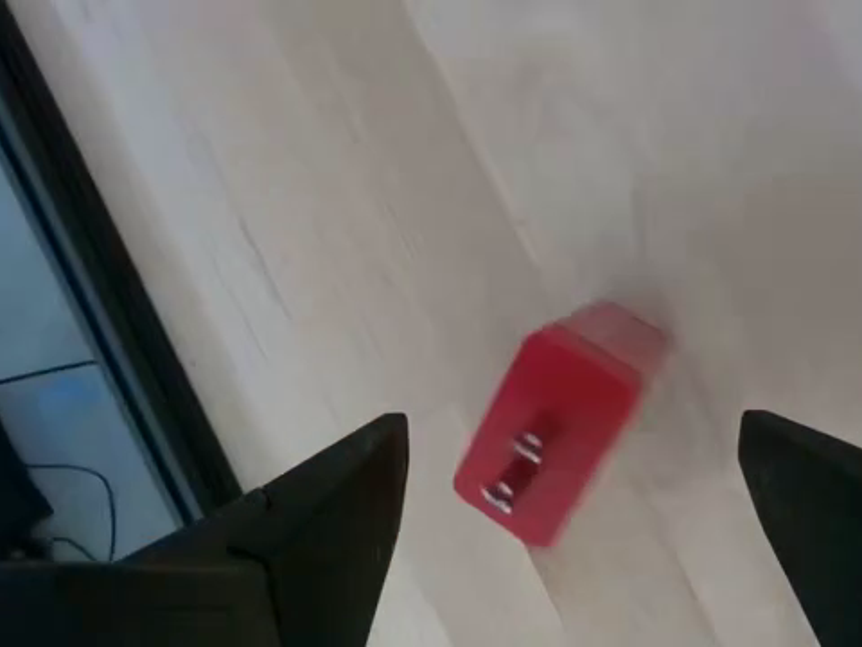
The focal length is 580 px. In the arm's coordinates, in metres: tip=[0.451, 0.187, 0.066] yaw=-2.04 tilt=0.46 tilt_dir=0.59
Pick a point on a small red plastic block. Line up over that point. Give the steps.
Small red plastic block: at (557, 432)
Where the gripper would land: (589, 415)
Gap right in the image ~ -0.007 m
Gap up in the image ~ -0.005 m
Image right, in the arm's axes = (cos(yaw), sin(yaw)) = (cos(-2.04), sin(-2.04)) = (-0.452, -0.892)
Image up, in the arm's axes = (-sin(yaw), cos(yaw)) = (0.892, -0.452)
Move = gap right * image right + gap up * image up = -0.007 * (-0.452, -0.892) + (-0.005) * (0.892, -0.452) = (-0.001, 0.009) m
New position = tip + move = (0.451, 0.187) + (-0.001, 0.009) = (0.450, 0.196) m
Length of the move = sqrt((-0.001)**2 + 0.009**2) = 0.009 m
Lined up before moving (within 0.02 m)? 0.009 < 0.02, so yes
